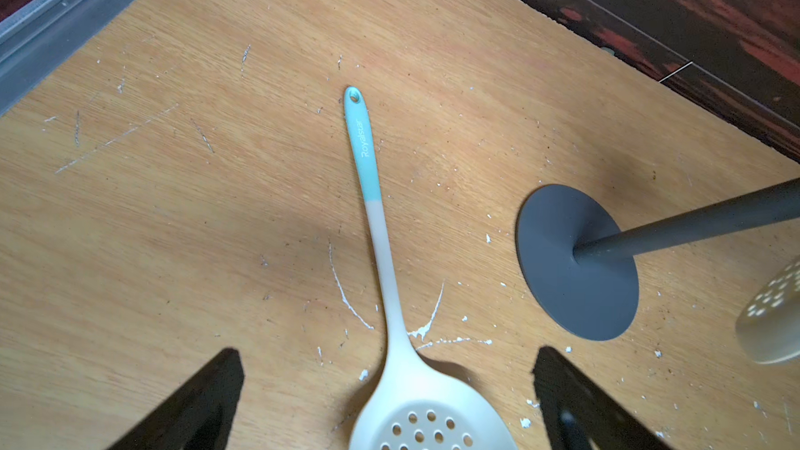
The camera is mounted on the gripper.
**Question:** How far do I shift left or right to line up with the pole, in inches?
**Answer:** 8.4 inches to the right

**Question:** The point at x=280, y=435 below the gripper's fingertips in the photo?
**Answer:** Yes

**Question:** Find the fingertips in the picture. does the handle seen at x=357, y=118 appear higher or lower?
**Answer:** Higher

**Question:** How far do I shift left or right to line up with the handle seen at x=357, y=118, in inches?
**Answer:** 0.8 inches to the left

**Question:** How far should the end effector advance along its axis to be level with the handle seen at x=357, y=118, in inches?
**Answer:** Around 7.9 inches

